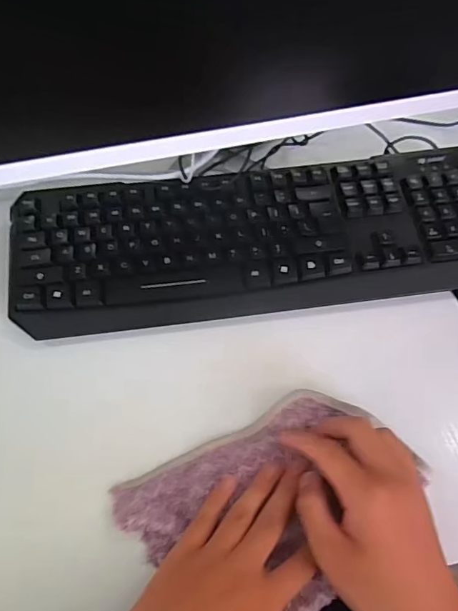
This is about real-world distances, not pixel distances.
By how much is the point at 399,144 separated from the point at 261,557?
425mm

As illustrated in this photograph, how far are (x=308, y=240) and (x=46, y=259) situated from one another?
225mm

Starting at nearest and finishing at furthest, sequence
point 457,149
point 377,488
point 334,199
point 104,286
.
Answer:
1. point 377,488
2. point 104,286
3. point 334,199
4. point 457,149

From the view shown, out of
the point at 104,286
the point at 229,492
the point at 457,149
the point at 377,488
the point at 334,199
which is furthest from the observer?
the point at 457,149

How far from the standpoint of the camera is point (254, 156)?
51.3 centimetres

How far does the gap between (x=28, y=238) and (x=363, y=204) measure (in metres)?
0.297

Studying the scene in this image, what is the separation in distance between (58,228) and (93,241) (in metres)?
0.034

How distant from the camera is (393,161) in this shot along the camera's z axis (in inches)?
18.57

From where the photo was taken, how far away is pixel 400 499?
26.0 centimetres

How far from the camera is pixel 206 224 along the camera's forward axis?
0.428 m

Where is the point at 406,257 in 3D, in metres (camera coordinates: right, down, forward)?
(0.154, -0.039, 0.414)

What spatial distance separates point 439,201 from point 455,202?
0.047ft

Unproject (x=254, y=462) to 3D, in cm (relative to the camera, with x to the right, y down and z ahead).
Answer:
(1.9, 11.5, 32.3)

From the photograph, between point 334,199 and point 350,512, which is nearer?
point 350,512

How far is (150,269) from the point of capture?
0.404m

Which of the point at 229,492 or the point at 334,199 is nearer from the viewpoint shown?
the point at 229,492

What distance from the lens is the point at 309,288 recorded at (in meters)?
0.403

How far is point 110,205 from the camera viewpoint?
441 mm

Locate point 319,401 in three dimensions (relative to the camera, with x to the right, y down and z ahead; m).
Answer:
(0.070, 0.075, 0.352)

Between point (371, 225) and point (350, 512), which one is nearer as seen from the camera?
point (350, 512)

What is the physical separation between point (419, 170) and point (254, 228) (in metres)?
0.172

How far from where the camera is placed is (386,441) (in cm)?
29.4

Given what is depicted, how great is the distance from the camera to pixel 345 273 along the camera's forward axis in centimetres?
40.9
